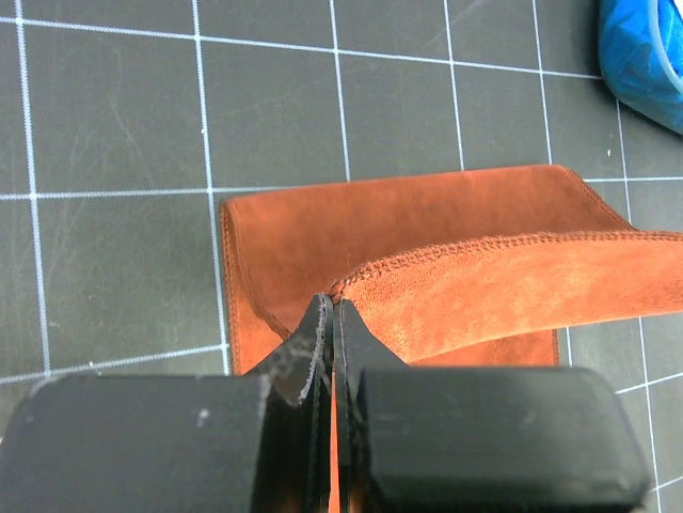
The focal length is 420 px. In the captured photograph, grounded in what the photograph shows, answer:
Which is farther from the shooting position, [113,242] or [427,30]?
[427,30]

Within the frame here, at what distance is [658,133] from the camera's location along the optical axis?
465mm

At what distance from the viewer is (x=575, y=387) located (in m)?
0.034

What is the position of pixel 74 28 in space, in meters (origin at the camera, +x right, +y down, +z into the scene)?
(-0.172, -0.148, 0.266)

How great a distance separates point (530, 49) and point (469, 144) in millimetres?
128

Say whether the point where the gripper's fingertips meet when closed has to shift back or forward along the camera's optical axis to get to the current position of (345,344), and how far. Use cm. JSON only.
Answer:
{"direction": "back", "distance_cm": 5.0}

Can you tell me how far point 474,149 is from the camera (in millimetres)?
372

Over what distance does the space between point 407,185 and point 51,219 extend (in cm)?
25.0

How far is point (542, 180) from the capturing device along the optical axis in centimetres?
37.2

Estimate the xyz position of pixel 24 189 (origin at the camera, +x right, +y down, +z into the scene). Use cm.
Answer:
(-19.4, -4.2, 25.2)

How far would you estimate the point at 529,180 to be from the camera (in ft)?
1.213

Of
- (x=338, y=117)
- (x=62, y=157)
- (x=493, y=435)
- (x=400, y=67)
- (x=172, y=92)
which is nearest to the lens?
(x=493, y=435)

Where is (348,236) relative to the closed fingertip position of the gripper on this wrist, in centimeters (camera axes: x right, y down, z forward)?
(0.8, -3.5, 16.2)

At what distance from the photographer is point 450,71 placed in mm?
368

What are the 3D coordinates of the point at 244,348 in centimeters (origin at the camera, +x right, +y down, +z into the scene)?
(-6.8, 6.3, 29.1)

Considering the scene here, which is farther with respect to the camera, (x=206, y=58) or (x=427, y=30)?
(x=427, y=30)

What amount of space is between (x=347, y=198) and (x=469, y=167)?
0.405ft

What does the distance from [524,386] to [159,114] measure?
11.93 inches

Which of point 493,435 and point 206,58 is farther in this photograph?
point 206,58

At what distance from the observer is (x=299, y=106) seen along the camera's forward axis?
0.316 metres

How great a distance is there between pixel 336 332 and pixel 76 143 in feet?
0.804

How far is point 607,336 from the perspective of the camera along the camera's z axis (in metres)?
0.420

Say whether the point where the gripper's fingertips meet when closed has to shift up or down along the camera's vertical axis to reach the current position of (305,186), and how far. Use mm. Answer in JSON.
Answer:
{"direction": "up", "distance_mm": 72}

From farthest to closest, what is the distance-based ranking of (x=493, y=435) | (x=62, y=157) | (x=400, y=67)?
(x=400, y=67), (x=62, y=157), (x=493, y=435)

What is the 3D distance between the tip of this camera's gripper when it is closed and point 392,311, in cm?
3.4

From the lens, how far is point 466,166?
369 millimetres

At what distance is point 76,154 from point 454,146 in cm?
28.7
